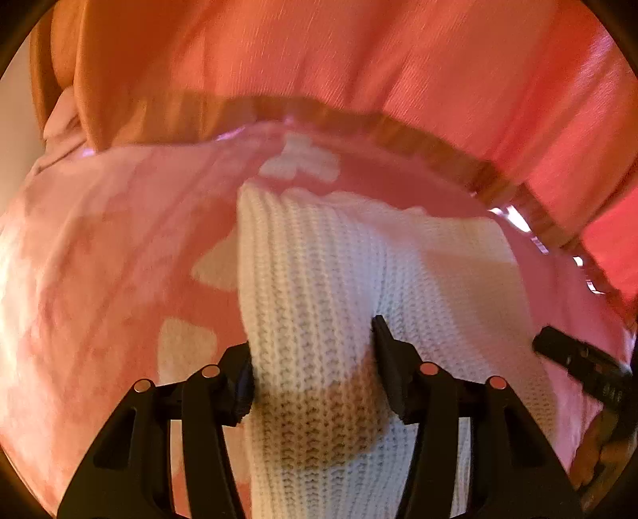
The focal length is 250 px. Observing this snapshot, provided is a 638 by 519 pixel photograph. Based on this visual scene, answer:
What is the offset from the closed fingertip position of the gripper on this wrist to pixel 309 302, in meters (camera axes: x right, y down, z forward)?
(-0.003, -0.018, -0.031)

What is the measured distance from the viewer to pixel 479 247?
15.5 centimetres

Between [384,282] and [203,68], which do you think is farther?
[203,68]

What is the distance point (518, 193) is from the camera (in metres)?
0.36

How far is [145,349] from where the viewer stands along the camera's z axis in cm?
12.0

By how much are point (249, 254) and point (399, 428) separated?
10.6cm

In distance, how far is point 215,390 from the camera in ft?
0.22

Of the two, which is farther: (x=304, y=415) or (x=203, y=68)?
(x=203, y=68)

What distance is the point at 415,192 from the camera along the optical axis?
0.30 m

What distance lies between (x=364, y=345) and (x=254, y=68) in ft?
0.98

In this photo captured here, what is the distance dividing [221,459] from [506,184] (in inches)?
20.05

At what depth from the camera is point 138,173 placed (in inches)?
7.68

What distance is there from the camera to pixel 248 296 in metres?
0.10

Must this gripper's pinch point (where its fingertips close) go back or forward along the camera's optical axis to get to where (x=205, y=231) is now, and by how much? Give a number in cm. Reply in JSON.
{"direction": "forward", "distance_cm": 5.3}

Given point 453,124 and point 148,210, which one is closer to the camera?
point 148,210

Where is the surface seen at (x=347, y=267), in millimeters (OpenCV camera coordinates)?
(14, 2, 115)

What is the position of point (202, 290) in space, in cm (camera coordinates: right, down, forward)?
(-8.0, 2.0, 15.6)

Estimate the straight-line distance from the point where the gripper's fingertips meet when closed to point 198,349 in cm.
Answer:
7.7

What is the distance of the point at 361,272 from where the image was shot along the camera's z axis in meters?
0.12

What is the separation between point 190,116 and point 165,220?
0.550ft

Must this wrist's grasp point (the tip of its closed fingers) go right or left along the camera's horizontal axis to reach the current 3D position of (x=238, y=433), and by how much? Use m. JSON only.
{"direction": "left", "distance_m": 0.044}

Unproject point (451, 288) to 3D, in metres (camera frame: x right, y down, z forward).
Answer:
(0.083, 0.016, 0.135)

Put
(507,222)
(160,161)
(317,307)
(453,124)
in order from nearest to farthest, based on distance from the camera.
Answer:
1. (317,307)
2. (160,161)
3. (453,124)
4. (507,222)

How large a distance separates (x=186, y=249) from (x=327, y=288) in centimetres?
12.6

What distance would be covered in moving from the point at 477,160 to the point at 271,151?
0.35 meters

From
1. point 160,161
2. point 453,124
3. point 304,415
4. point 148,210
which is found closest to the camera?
point 304,415

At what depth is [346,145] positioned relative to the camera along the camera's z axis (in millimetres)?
319
